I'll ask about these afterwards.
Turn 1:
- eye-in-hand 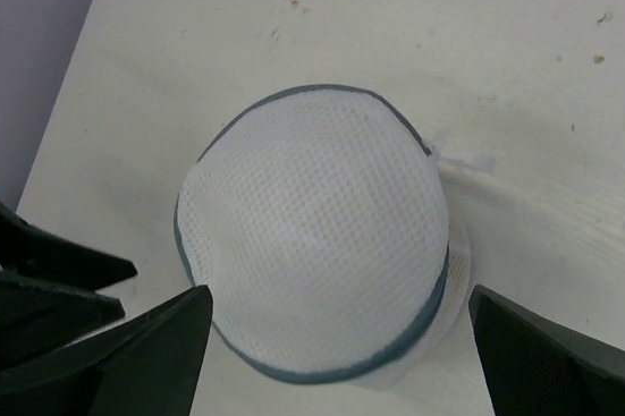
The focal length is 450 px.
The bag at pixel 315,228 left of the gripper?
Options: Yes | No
Yes
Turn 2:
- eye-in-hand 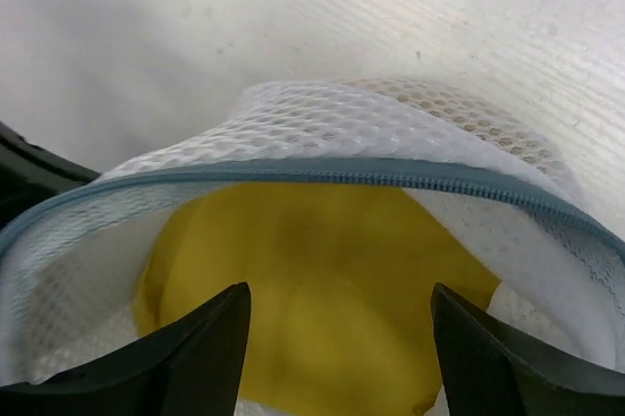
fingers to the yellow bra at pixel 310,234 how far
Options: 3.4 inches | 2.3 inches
2.3 inches
